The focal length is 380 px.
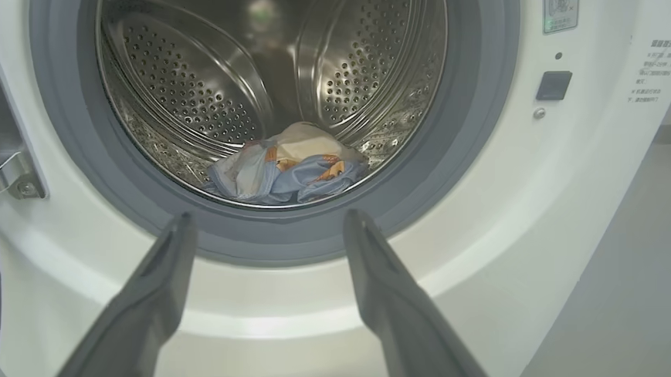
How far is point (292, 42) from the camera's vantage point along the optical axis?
55.4 centimetres

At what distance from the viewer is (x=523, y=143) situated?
1.054ft

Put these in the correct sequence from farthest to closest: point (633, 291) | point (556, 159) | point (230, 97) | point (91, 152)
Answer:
point (633, 291) > point (230, 97) > point (556, 159) > point (91, 152)

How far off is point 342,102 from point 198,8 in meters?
0.271

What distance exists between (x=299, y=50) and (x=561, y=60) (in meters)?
0.373

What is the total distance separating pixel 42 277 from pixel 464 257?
14.34 inches

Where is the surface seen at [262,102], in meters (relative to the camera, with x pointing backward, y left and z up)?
(-0.595, 0.117, 0.138)

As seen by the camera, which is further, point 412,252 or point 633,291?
point 633,291

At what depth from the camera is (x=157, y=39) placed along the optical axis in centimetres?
50.9

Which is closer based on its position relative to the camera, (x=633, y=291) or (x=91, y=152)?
(x=91, y=152)

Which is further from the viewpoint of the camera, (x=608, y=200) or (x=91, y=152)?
(x=608, y=200)

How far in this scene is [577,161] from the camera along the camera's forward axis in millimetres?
322

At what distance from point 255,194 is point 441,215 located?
7.35 inches

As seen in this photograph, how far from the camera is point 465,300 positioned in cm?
39.1

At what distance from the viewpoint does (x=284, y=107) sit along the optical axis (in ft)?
1.998

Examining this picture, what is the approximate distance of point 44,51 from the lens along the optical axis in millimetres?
202

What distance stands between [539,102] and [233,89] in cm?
42.5

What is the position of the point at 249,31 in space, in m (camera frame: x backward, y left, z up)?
(-0.529, 0.125, 0.232)

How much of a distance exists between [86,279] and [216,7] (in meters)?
0.394

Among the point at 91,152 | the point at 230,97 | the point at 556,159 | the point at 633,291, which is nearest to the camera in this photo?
the point at 91,152

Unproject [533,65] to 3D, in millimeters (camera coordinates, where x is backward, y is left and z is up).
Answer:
(-283, -141, 89)

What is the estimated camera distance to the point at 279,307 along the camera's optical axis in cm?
37.5

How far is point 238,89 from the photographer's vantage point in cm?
57.7
